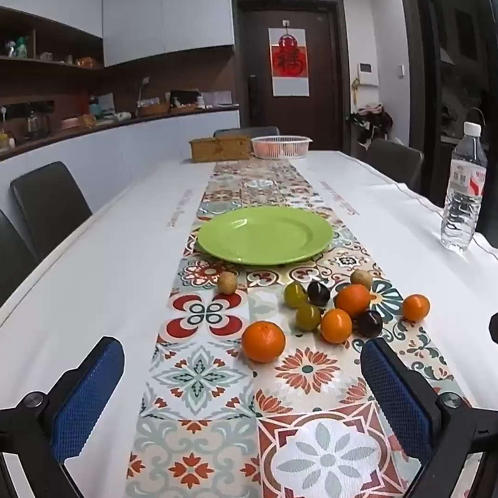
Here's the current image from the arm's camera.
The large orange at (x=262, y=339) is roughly 4 cm across.
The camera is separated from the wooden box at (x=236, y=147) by 115 cm.
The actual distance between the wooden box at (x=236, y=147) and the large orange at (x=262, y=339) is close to 105 cm.
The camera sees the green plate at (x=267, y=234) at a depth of 49 cm.
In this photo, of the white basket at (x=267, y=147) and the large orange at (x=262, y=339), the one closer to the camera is the large orange.
